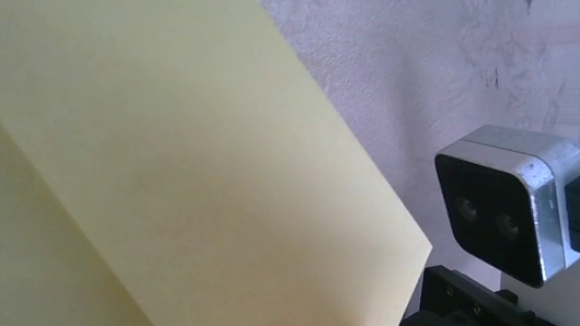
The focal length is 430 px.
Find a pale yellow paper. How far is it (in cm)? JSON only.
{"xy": [178, 129], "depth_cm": 7.8}
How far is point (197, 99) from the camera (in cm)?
8.0
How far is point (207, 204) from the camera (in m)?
0.083
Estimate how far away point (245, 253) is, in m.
0.088
